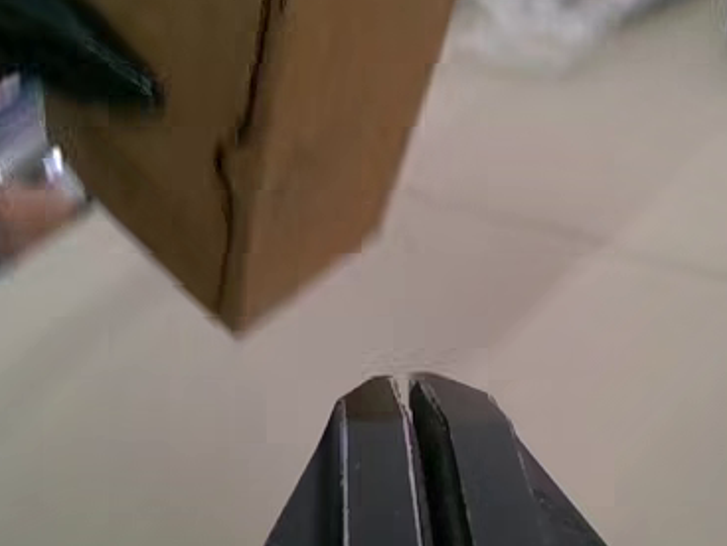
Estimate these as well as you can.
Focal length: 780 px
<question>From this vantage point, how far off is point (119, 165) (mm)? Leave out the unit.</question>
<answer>209</answer>
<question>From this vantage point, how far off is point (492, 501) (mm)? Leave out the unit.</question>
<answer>66</answer>
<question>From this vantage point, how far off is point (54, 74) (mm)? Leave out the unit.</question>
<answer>196</answer>
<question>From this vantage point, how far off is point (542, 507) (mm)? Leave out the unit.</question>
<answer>67</answer>
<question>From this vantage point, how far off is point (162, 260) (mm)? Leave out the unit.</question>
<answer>213</answer>
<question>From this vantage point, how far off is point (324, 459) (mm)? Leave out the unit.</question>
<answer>73</answer>
